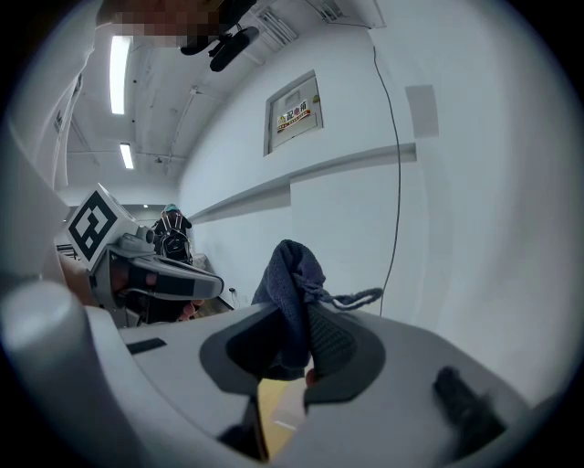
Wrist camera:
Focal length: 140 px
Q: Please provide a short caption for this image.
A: Gripper holding a dark blue cloth
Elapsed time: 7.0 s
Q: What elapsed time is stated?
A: 7.0 s
Q: depth of the cloth at column 293, row 274
Report lengths in millimeters.
A: 105 mm.
Q: i need the depth for the surface at column 233, row 111
Report lengths in millimeters.
A: 1269 mm.
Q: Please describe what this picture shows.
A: A wide-angle view from a gripper shows its dark jaws holding a dark blue cloth above a pale surface in a white-walled room, with another handheld device bearing a black-and-white marker at the left.
